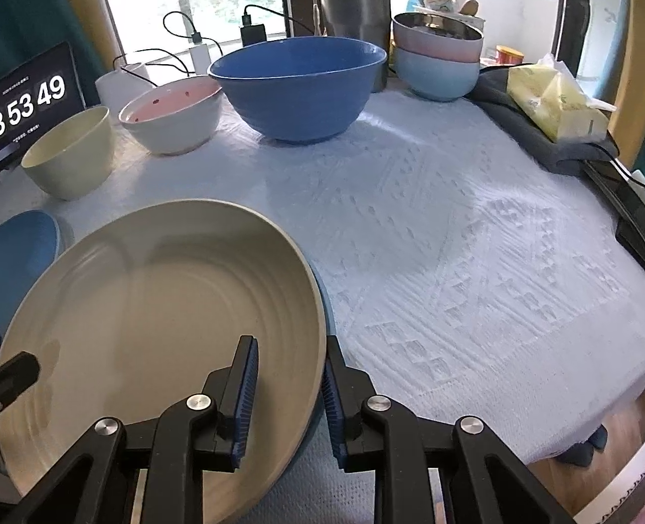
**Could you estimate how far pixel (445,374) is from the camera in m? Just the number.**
0.148

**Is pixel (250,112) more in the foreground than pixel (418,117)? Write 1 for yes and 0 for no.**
1

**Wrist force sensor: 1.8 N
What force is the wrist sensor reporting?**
The wrist sensor is reporting 1.8 N.

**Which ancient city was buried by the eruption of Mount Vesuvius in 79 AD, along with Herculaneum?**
Pompeii was buried by that eruption.

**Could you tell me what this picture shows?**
Black gripper jaws reach over a large beige plate on a table covered with a pale textured cloth, with several bowls, a tissue pack and a digital display around it.

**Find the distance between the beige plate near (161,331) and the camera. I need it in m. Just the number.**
0.149

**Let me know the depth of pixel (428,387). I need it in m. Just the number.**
0.145

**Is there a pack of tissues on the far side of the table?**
Yes, there is.

